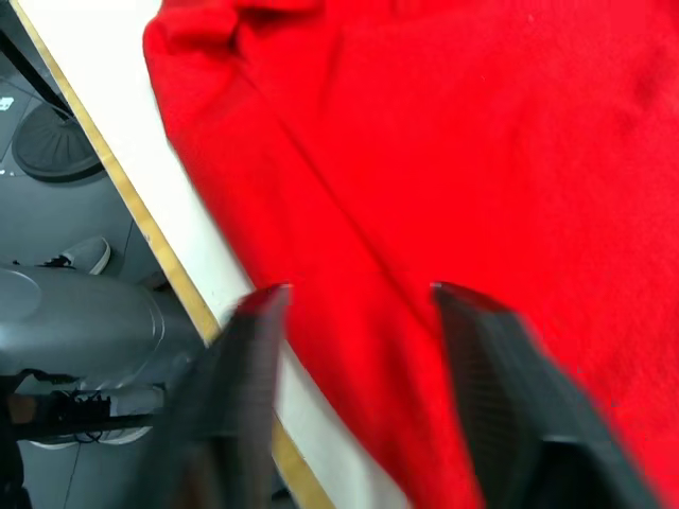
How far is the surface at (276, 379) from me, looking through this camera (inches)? 3 inches
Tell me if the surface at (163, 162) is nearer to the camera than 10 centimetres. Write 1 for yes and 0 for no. 0
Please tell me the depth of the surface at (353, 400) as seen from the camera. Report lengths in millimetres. 125 millimetres
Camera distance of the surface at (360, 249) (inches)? 6 inches
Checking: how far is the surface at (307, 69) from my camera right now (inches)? 8 inches
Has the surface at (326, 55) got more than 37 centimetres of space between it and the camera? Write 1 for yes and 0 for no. 0
